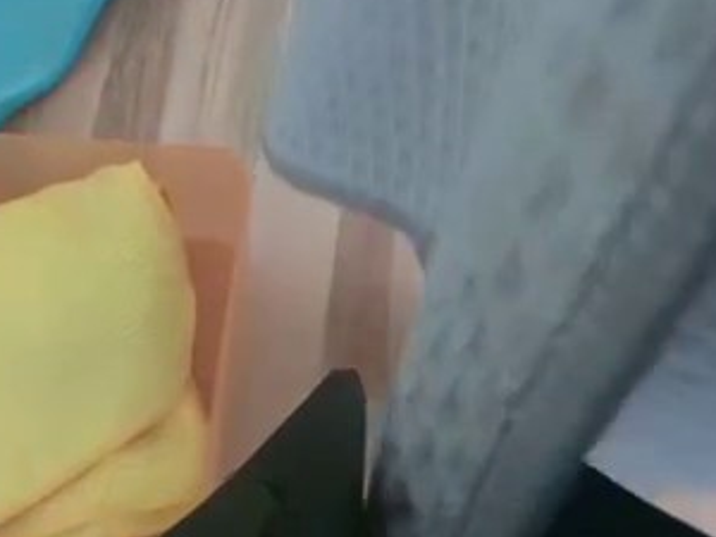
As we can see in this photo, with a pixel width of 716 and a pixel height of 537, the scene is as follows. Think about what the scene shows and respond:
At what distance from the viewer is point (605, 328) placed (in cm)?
6.3

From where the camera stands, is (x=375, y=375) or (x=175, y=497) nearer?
(x=175, y=497)

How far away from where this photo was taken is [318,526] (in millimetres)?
63

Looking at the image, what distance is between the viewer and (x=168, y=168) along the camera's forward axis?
315mm

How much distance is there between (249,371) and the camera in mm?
339

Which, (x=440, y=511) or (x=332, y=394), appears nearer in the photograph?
(x=440, y=511)

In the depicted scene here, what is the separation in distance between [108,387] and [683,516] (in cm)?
23.8

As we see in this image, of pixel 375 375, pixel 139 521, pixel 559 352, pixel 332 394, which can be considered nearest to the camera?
pixel 559 352

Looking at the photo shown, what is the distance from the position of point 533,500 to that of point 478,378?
1.1 cm

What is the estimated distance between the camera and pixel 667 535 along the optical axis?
63mm

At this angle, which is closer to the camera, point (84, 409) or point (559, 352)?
point (559, 352)

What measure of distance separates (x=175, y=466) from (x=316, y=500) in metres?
0.244

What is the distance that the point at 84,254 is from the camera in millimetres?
301

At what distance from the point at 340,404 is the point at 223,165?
23.8 centimetres

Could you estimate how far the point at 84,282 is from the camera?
0.299 m

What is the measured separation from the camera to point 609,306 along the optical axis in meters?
0.062

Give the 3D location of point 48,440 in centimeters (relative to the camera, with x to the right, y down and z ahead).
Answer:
(-12.0, 6.7, 29.4)

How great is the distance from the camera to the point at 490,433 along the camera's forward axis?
7.0cm

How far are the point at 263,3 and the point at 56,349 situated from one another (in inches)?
8.81

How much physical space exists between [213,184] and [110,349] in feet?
0.267

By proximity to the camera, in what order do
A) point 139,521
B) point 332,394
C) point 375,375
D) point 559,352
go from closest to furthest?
point 559,352 < point 332,394 < point 139,521 < point 375,375

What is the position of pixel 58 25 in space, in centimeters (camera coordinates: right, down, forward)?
(-15.7, -12.8, 39.5)

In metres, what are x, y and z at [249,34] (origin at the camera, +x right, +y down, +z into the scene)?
(-0.059, -0.125, 0.410)
